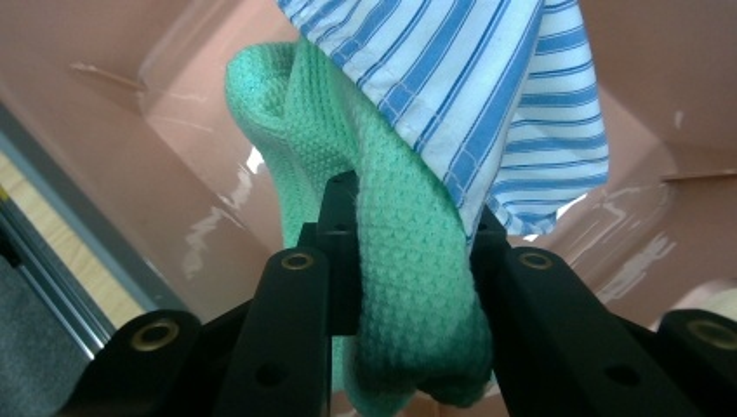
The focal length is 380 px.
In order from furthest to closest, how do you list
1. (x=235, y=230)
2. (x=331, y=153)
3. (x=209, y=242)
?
(x=235, y=230) → (x=209, y=242) → (x=331, y=153)

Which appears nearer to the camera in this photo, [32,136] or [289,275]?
[289,275]

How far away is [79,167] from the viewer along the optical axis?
13.8 cm

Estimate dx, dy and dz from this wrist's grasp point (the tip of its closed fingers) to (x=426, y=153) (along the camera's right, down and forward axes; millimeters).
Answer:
(2, -13, -34)

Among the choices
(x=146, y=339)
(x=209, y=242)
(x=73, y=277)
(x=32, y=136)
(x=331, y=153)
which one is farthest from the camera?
(x=73, y=277)

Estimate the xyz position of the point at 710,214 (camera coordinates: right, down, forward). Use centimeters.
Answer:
(15.6, 0.3, 17.1)

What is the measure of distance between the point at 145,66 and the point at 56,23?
46 millimetres

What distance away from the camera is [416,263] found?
0.243 ft

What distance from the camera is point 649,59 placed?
15.3 cm

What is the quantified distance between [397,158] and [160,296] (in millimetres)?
93

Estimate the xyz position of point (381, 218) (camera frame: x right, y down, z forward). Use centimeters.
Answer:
(0.3, 0.2, 7.8)

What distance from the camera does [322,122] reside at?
0.358ft

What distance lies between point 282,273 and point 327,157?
0.049 meters

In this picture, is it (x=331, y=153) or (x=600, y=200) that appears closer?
(x=331, y=153)

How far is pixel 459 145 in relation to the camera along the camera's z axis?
78mm

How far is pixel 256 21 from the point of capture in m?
0.200

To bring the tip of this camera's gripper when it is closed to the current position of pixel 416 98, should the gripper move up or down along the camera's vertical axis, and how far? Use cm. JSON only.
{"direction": "up", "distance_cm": 2.5}

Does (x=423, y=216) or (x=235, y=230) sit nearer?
(x=423, y=216)

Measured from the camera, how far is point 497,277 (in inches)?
3.07

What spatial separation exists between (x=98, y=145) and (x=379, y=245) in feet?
0.478

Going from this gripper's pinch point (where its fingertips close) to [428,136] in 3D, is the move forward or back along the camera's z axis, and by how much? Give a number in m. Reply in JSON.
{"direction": "back", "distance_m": 0.034}

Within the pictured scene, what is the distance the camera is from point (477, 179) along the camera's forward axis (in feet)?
0.259

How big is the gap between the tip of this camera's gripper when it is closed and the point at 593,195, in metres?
0.123

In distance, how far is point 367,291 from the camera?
77mm

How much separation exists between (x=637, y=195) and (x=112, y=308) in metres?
0.286

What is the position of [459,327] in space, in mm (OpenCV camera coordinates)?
(17, 23, 72)

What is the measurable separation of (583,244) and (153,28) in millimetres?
245
